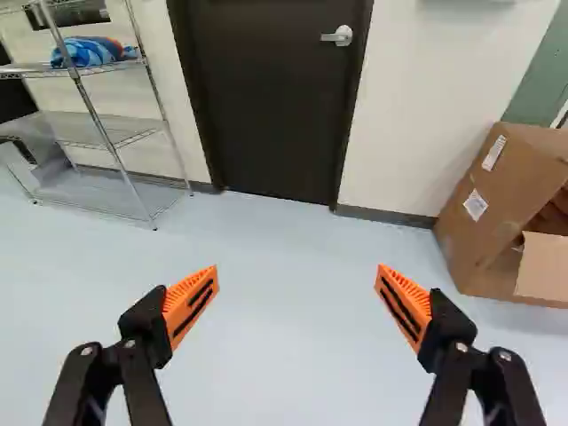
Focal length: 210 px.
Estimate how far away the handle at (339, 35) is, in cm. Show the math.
Physical size ≈ 14.3 cm
Endpoints: (320, 35), (352, 35)
Size in pixels = 352 - 320 = 32 px
Distance = focal length · physical size / size in pixels = 210 · 14.3 / 32 = 93.8 cm
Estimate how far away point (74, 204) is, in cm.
148.3
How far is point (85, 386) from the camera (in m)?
0.084
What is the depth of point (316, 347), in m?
0.838
